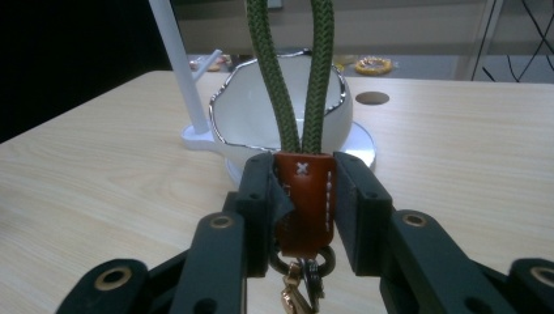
Looking at the gold-coloured clasp seen at 292,295 and the point at 414,98, the one further back is the point at 414,98.
Along the camera's viewing axis, the point at 395,114 is 387 mm out.
By my estimate, the point at 446,178 is 275 mm from the camera.
The distance from the gold-coloured clasp seen at 292,295 to the point at 542,141 is 347 mm.
The direct distance between the point at 437,196 and the point at 521,25 works out to 1496 mm.
The camera depth at the point at 289,173 is 85 mm.
The point at 542,141 appears at a camera distance of 298 mm.
